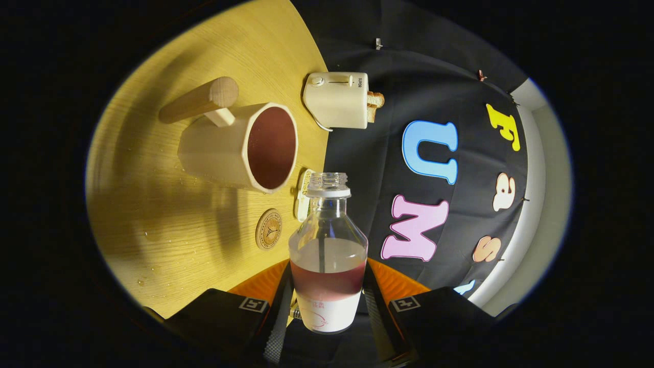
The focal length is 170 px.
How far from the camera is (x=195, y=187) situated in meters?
0.120

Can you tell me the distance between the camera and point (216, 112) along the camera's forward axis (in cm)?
6.3

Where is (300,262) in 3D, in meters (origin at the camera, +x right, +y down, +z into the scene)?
(-0.021, 0.056, 0.103)

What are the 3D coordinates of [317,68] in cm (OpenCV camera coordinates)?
(-4.9, -48.8, 43.3)

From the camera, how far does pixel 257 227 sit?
0.226 m

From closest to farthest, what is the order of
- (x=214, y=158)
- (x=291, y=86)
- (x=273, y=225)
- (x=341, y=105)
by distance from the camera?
(x=214, y=158) → (x=273, y=225) → (x=291, y=86) → (x=341, y=105)

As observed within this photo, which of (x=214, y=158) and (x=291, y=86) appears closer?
(x=214, y=158)

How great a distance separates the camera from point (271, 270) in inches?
4.45

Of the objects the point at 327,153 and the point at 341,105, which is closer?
the point at 341,105

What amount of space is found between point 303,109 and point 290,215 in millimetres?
303

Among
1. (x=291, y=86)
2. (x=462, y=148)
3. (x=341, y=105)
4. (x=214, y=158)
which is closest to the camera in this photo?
(x=214, y=158)

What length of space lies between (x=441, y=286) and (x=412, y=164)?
2.797ft

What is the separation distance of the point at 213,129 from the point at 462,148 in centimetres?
89.4

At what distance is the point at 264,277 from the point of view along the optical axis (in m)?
0.100

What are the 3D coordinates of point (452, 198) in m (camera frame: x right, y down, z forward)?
(0.569, 0.040, 0.633)

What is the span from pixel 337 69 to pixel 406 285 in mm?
996

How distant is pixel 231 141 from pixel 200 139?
3.9cm

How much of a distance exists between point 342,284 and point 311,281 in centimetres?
2.1

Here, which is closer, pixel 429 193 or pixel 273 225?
pixel 273 225

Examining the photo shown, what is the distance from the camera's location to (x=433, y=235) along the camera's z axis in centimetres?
66.6

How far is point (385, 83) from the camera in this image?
0.631 meters

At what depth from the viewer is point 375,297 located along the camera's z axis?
78 millimetres

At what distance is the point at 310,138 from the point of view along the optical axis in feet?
1.537
